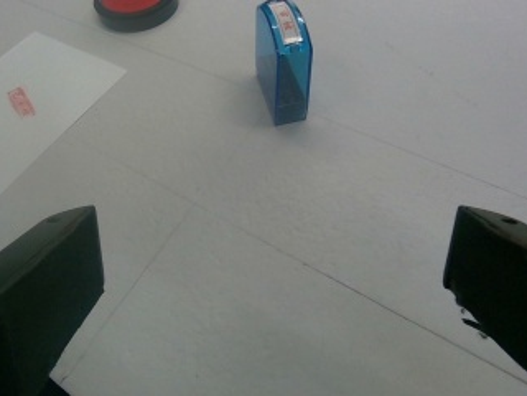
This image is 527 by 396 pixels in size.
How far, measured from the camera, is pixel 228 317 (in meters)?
0.171

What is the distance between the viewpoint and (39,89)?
24.9cm

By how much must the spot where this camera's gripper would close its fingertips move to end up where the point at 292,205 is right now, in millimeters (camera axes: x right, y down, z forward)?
(14, -4, 87)

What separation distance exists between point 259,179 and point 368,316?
92mm

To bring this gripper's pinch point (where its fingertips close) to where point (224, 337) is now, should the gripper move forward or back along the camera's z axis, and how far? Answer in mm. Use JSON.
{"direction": "forward", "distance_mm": 53}

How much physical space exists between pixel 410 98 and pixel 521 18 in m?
0.118

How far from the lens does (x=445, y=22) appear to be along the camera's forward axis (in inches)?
10.77

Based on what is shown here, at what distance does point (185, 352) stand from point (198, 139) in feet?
0.407

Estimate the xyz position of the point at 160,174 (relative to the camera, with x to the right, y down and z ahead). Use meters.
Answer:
(-0.062, -0.014, 0.211)

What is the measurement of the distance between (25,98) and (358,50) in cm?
24.2

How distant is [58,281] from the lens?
6.9 cm

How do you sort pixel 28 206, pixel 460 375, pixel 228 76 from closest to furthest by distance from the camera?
pixel 460 375, pixel 28 206, pixel 228 76

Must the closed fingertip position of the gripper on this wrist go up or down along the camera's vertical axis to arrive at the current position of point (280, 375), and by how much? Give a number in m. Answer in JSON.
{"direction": "down", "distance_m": 0.070}

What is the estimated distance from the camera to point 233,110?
0.235 meters

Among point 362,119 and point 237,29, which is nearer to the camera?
point 362,119

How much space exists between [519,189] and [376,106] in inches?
3.59

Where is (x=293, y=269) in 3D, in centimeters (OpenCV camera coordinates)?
(1.5, 3.6, 18.2)

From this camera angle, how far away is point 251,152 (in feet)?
0.715

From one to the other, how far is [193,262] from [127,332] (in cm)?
4.5

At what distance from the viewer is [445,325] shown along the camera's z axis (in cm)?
16.8

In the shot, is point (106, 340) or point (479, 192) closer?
point (106, 340)

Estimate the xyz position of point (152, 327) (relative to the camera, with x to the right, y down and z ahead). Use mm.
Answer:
(-54, 62, 168)

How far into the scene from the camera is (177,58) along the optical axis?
0.262 m

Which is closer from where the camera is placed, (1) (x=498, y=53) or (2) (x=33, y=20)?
(1) (x=498, y=53)

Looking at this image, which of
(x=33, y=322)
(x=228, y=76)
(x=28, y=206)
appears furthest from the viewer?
(x=228, y=76)

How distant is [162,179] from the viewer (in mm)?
210

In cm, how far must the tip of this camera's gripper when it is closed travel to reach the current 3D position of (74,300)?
5.8
